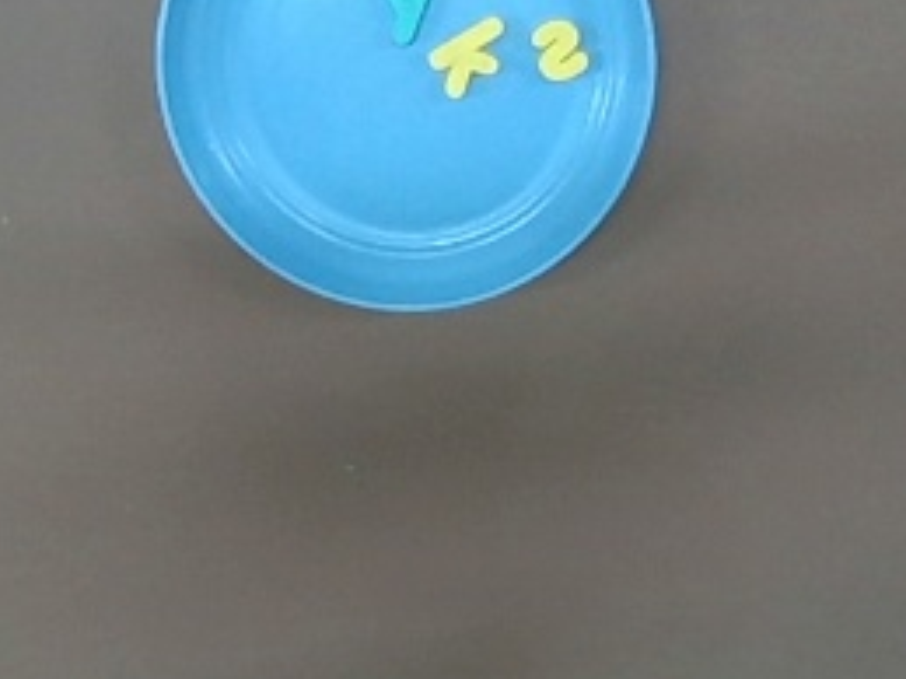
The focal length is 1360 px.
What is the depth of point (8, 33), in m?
0.556
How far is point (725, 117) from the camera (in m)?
0.566
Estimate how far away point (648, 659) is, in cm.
63.8
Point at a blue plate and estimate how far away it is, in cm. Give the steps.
Pixel: (404, 22)
Edges: (159, 61), (652, 61)
Apparent size = 652 − 159 = 493 px
Physical size ≈ 19.6 cm
Depth = focal length × physical size / apparent size = 1360 × 19.6 / 493 = 54.1 cm
